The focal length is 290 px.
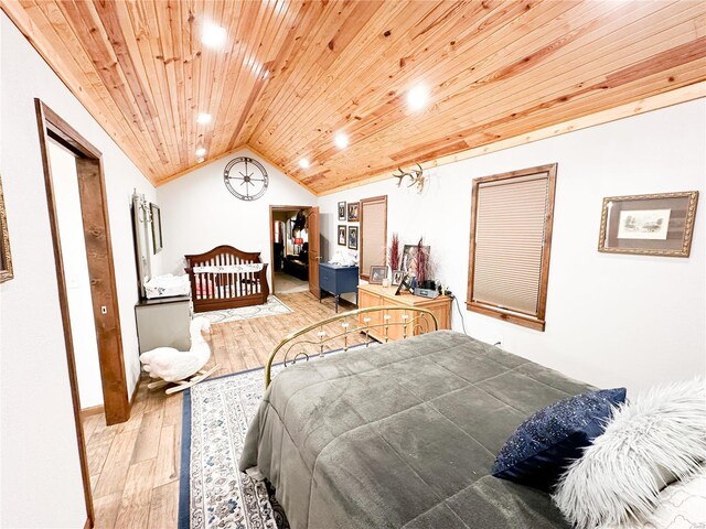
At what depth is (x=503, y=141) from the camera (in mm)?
2867

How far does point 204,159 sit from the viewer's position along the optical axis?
5609 mm

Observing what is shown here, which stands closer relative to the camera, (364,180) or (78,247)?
(78,247)

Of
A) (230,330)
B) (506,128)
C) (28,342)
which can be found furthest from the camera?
(230,330)

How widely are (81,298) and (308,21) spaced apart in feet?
8.89

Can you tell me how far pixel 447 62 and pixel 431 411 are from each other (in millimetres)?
2315

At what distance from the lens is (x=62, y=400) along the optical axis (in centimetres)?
134

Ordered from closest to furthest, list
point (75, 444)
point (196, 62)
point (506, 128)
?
1. point (75, 444)
2. point (196, 62)
3. point (506, 128)

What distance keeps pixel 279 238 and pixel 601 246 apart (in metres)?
9.73

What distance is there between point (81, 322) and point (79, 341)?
0.16 meters

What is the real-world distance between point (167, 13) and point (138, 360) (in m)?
2.93

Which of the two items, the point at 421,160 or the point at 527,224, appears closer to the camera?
the point at 527,224

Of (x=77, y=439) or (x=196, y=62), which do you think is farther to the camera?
(x=196, y=62)

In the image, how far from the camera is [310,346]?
13.0ft

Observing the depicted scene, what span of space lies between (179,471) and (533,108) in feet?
12.1

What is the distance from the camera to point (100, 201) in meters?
2.14

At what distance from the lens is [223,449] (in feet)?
6.94

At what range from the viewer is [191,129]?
3.57 m

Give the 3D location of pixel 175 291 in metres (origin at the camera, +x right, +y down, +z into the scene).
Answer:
(-2.00, 0.30, 3.32)

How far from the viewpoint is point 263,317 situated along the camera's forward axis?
5.15 m

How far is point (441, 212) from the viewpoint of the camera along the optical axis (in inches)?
145

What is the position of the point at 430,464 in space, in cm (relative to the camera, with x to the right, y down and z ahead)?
(28, 72, 106)

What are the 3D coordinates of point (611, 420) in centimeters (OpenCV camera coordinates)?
(83, 50, 95)
